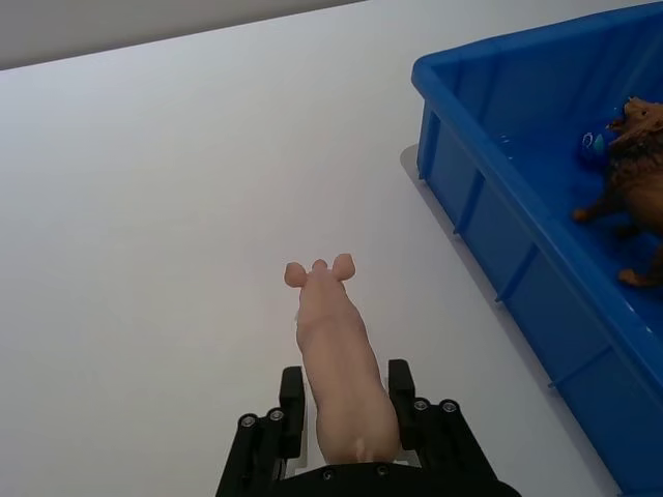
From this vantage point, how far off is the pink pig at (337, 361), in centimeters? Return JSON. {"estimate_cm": 15.6}
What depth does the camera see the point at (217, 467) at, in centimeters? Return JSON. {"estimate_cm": 17.2}
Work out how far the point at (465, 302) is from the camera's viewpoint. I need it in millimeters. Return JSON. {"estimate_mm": 211}
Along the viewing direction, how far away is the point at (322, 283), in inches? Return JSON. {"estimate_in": 7.0}
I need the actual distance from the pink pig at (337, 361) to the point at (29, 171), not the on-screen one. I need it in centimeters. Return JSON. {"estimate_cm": 25.9}
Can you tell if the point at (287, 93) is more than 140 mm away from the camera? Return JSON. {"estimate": true}
